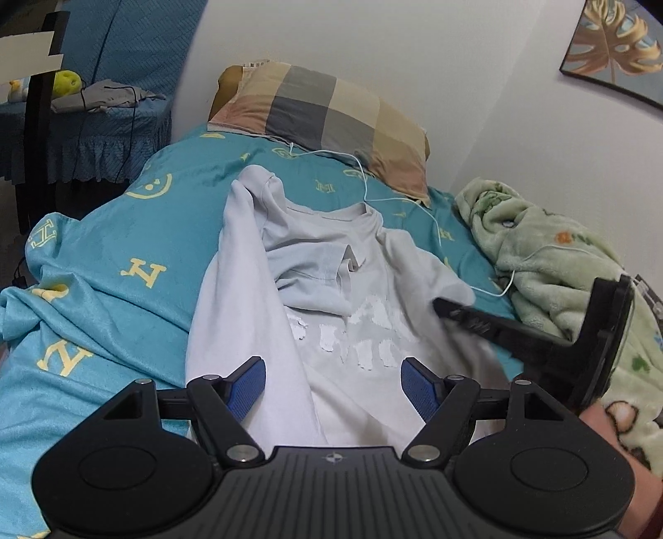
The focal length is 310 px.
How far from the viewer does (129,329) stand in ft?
0.670

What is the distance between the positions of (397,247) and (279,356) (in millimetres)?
294

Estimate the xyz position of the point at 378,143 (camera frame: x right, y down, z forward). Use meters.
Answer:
(0.141, -0.473, 0.919)

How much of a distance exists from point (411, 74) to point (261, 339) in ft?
4.238

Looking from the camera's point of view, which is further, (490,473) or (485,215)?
(485,215)

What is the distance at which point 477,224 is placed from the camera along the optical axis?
0.797 m

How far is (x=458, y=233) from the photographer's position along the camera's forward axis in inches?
32.14

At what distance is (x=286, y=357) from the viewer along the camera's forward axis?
0.197 metres

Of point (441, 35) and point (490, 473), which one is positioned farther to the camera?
point (441, 35)

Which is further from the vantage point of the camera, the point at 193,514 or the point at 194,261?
the point at 194,261

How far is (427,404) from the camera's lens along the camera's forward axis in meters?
0.109

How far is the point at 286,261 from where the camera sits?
12.10 inches

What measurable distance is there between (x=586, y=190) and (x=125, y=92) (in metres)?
1.480

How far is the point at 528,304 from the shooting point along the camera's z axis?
0.497 meters

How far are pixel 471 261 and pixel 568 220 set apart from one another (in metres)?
0.266

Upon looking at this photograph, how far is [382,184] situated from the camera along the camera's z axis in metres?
0.846

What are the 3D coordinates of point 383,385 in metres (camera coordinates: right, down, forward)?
(0.043, 0.085, 0.262)

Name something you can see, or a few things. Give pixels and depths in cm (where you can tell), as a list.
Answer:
- green fleece blanket (559, 269): 46.2 cm
- checked pillow (326, 112): 85.6 cm
- teal bed sheet (115, 248): 27.4 cm
- pale grey t-shirt (332, 299): 30.7 cm
- blue covered chair (92, 118)
- white cable (414, 202)
